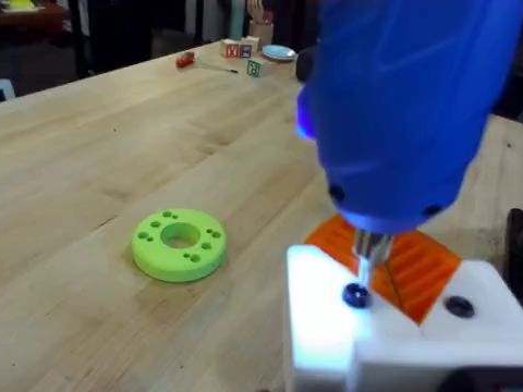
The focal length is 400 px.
i wonder if the green disc is wider than 60 millimeters
yes

distance from camera to the green disc? Reply in plain English.
398 millimeters.

